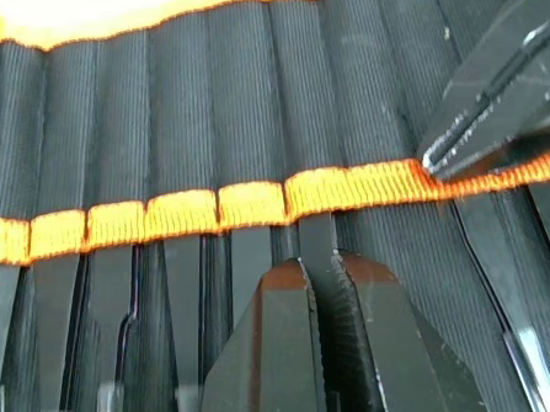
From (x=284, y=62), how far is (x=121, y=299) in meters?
0.071

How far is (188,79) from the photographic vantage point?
12.7 cm

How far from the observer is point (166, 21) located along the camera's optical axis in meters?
0.137

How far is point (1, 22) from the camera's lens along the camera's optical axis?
0.138m

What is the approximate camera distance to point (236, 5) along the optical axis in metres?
0.135

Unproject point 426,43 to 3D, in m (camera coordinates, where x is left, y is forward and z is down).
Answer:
(-0.038, 0.123, -0.041)

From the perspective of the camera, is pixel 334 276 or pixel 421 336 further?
pixel 334 276

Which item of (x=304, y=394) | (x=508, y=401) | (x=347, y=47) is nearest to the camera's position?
(x=304, y=394)

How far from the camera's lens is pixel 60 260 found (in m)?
0.107

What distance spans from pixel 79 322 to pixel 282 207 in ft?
0.165

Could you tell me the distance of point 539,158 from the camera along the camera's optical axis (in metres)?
0.102

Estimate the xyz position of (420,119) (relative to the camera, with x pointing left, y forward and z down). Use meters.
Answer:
(-0.034, 0.114, -0.020)

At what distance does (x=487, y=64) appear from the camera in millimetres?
99

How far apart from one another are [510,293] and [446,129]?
3.5cm

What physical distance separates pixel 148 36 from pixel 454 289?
105mm

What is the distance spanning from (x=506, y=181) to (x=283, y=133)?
0.168ft

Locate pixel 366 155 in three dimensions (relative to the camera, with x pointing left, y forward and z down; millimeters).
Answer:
(-21, 110, -11)

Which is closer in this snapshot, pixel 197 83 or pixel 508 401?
pixel 508 401

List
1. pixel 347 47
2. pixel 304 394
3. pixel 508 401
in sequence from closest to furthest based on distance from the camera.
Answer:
pixel 304 394 → pixel 508 401 → pixel 347 47

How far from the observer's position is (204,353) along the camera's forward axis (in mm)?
97

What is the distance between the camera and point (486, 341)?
0.302ft
